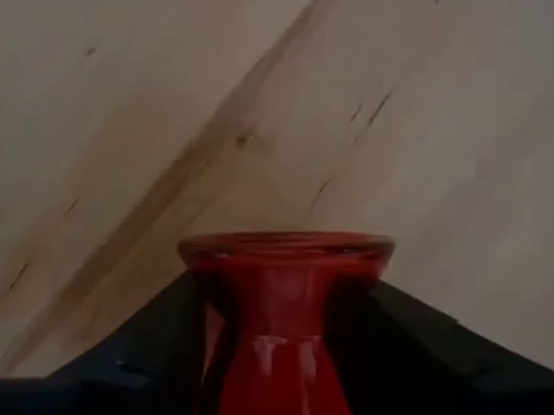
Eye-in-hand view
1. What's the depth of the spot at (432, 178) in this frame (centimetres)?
12.7 centimetres
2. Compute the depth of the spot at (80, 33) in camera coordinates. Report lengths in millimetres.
93 millimetres
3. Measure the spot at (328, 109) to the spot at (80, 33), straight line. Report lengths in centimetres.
6.1 centimetres
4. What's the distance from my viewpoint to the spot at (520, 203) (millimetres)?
138 millimetres
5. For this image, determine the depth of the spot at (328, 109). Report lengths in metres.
0.114 metres
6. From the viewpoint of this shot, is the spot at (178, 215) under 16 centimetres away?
Yep
